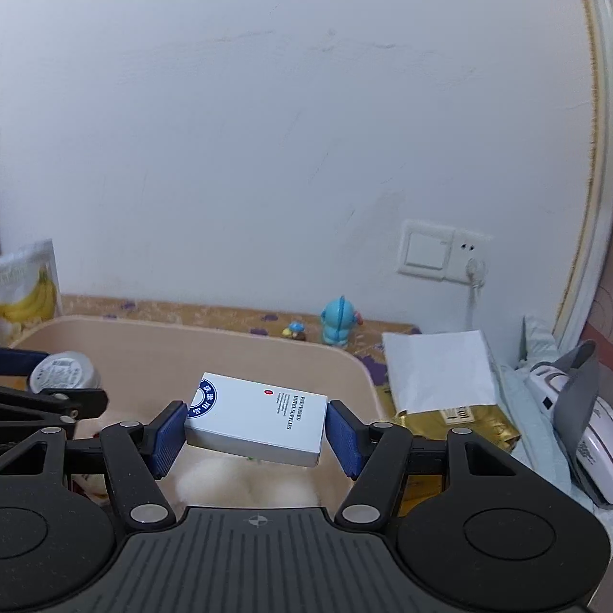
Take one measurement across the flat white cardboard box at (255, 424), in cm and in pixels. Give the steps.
Actual size ≈ 3.0 cm
Endpoints: (249, 457), (263, 383)
Apparent size = sqrt((263 - 249)^2 + (457 - 383)^2) = 75 px
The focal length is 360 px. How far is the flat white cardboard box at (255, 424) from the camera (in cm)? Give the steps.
Depth = focal length * actual size / apparent size = 360 * 3.0 / 75 = 14.4 cm
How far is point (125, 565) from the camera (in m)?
0.04
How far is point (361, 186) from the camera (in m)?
0.50
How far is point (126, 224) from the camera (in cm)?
56.8
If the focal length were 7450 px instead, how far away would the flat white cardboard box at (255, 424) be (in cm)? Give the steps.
Depth = focal length * actual size / apparent size = 7450 * 3.0 / 75 = 298.0 cm
